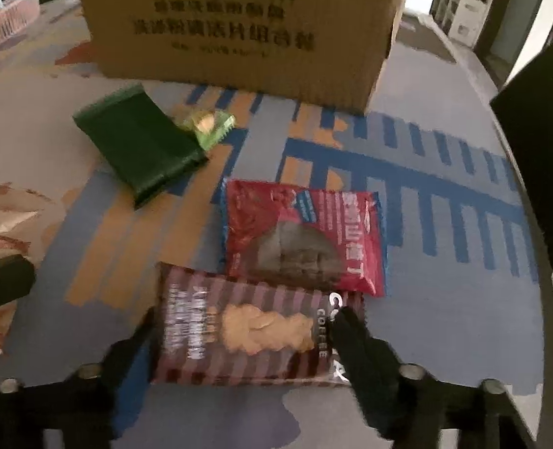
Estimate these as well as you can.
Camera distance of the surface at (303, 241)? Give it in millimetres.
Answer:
Around 133 mm.
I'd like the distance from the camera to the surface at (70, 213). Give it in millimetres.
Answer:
Approximately 147 mm.
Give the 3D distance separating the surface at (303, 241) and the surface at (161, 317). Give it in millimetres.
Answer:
Roughly 68 mm.
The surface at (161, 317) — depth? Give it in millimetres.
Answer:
Its depth is about 95 mm.
